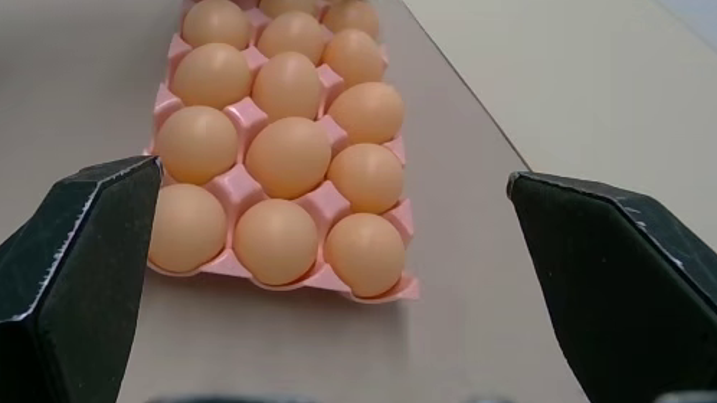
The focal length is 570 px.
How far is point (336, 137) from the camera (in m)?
0.314
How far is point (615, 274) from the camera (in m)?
0.073
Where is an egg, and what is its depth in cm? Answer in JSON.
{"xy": [275, 239], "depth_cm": 24.9}
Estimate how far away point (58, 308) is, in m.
0.060
